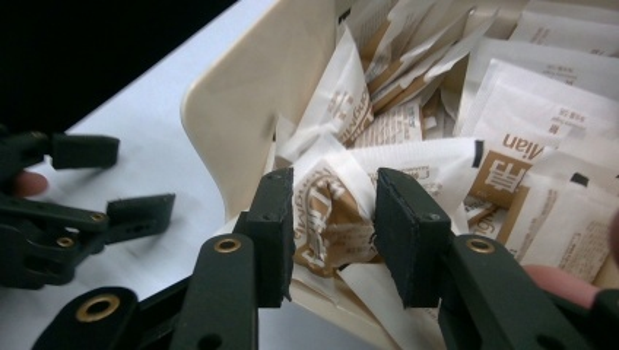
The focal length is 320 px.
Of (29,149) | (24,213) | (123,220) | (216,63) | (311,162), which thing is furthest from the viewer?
(29,149)

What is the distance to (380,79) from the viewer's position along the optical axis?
0.15 meters

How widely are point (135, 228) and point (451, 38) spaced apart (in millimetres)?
188

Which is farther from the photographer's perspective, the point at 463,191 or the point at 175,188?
the point at 175,188

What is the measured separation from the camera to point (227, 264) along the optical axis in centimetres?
6.1

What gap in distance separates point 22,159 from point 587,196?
10.80 inches

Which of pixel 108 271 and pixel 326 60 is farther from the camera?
pixel 108 271

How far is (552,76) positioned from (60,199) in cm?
30.2

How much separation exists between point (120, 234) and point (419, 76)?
16.9 cm

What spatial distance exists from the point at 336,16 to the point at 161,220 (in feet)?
0.48

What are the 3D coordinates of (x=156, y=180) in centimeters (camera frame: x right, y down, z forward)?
(-10.8, 0.4, 22.6)

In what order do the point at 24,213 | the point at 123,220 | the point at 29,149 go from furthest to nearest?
1. the point at 29,149
2. the point at 123,220
3. the point at 24,213

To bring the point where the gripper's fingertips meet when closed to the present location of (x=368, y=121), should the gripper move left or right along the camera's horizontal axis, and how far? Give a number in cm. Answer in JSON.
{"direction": "right", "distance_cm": 1.9}

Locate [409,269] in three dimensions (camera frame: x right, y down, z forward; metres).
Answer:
(0.023, 0.021, 0.071)

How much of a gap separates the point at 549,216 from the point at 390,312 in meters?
0.06

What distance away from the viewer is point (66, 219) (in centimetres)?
14.5

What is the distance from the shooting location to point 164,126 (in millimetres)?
261

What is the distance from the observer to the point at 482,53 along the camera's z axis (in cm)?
13.5

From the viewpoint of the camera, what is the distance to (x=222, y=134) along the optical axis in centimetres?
10.3

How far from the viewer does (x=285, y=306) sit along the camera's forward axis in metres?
0.16

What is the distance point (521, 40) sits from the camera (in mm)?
135

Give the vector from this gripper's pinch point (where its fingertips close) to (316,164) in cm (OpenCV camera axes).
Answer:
(-0.6, -1.0, 0.0)

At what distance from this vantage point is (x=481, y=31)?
0.454ft

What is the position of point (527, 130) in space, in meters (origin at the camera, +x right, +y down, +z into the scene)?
(0.077, -0.016, 0.111)

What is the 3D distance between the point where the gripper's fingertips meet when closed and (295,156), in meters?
0.03

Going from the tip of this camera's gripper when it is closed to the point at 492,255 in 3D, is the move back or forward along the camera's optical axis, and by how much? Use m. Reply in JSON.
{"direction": "back", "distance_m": 0.049}

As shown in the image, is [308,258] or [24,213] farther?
[24,213]
